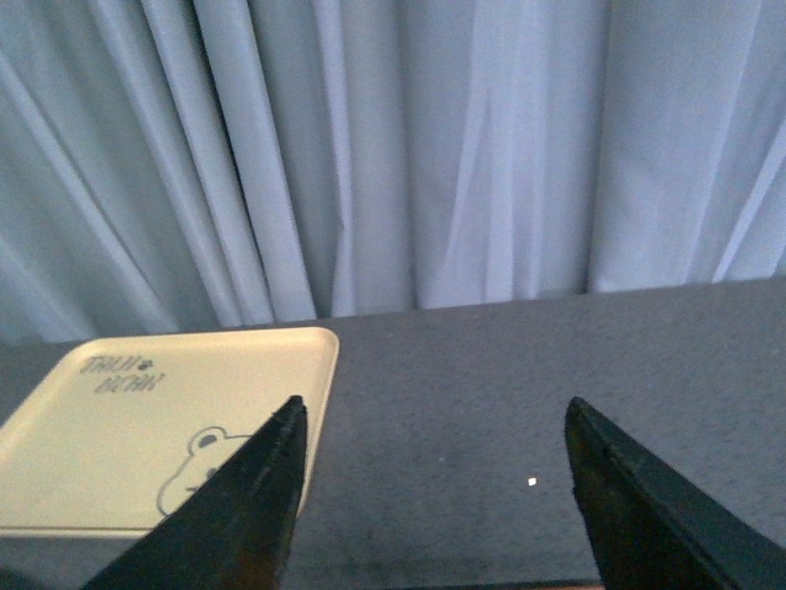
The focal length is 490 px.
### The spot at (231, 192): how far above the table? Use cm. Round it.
16 centimetres

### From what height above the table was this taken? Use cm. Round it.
32 centimetres

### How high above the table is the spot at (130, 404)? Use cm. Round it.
0 centimetres

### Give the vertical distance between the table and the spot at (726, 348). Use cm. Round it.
0 centimetres

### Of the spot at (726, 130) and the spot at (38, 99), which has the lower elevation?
The spot at (726, 130)

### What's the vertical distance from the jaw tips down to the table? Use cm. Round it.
24 centimetres

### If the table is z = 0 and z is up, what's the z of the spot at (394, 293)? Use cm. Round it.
2 centimetres

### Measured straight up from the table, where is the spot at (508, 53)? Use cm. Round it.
25 centimetres

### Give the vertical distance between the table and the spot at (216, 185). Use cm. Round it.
17 centimetres

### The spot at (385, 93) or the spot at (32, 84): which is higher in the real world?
The spot at (32, 84)

